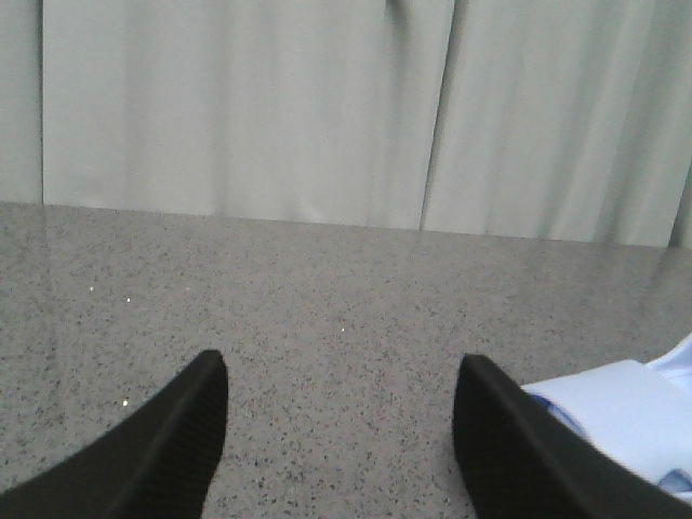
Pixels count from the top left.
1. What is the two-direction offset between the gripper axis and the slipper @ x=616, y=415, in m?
The gripper should go 0.143 meters right and 0.113 meters down.
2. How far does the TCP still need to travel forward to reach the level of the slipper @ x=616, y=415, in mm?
Approximately 131 millimeters.
